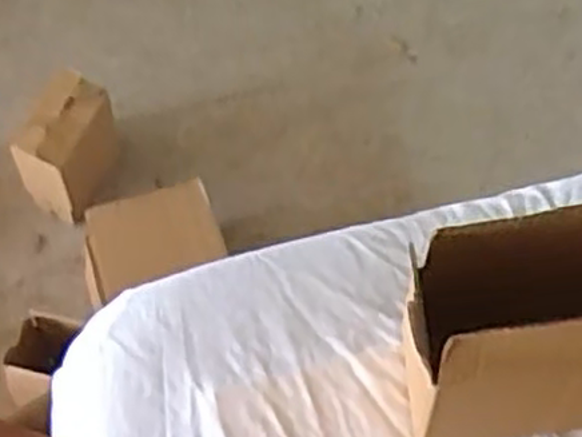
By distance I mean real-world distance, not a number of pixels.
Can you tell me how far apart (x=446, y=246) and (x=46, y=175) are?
1.025 metres

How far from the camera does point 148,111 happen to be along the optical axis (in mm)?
1741

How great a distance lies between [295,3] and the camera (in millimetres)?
1771

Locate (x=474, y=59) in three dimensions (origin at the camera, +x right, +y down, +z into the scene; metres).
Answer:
(0.343, -0.295, 1.746)

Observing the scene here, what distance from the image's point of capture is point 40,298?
151.3 centimetres

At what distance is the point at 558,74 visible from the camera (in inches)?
67.43

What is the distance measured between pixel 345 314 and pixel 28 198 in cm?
97.4

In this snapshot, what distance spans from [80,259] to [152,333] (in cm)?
83.3

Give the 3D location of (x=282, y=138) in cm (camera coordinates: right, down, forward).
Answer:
(-1.5, -13.3, 156.5)

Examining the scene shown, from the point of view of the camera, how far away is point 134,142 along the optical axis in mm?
1589

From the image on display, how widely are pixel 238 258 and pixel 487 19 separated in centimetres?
131.3

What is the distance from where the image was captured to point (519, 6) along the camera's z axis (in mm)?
1918

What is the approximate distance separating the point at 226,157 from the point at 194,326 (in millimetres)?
855

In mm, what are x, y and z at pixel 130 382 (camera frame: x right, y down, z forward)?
(-124, 127, 702)

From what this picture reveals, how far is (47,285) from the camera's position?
4.976 feet

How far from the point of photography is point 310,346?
727 millimetres

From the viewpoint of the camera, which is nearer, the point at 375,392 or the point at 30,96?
the point at 375,392

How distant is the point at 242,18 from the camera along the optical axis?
5.734 feet

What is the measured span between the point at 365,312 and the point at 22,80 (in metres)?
1.208
